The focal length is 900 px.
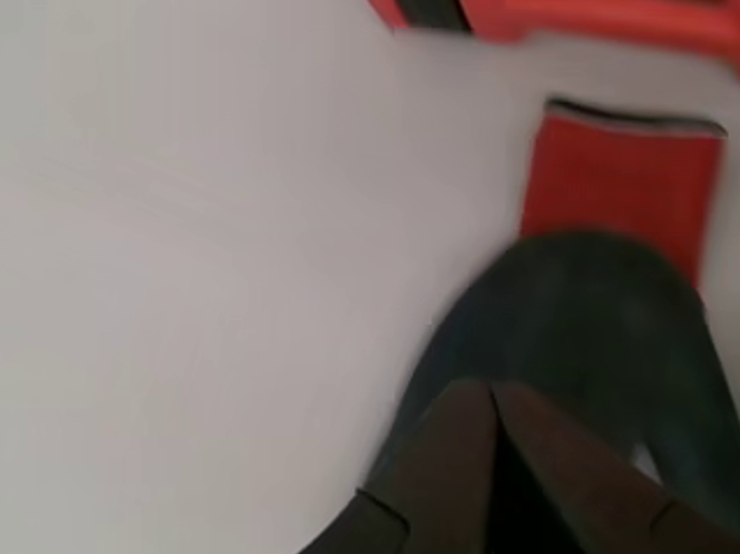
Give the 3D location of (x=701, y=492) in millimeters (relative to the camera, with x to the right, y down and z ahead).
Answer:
(107, 70, 286)

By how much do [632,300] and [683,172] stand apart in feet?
0.25

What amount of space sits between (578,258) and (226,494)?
0.18m

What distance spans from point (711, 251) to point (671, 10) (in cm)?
10.1

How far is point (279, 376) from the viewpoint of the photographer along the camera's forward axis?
0.40m

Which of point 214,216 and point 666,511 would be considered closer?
point 666,511

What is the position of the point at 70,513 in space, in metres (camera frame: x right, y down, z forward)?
(-0.133, 0.106, 0.408)

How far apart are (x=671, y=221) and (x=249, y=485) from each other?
206mm

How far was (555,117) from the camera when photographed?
39.1 centimetres

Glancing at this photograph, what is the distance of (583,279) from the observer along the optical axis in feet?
1.07

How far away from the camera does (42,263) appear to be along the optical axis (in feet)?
1.54

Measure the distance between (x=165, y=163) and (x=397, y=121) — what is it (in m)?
0.13

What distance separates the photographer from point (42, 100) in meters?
0.52

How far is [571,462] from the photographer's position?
0.08 m

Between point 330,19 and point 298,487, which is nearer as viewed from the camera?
point 298,487

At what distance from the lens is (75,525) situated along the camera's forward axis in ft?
1.33

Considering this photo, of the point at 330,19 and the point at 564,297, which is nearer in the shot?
the point at 564,297

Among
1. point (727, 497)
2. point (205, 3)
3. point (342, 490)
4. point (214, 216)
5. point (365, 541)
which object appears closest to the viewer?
point (365, 541)

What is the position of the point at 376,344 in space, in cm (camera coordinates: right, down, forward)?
(0.3, 2.9, 38.6)

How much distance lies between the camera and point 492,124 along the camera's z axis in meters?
0.41

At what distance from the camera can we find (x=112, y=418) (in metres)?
0.42

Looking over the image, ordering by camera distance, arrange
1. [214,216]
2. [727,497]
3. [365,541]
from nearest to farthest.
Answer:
[365,541] < [727,497] < [214,216]

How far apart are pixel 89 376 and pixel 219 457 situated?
3.31 inches
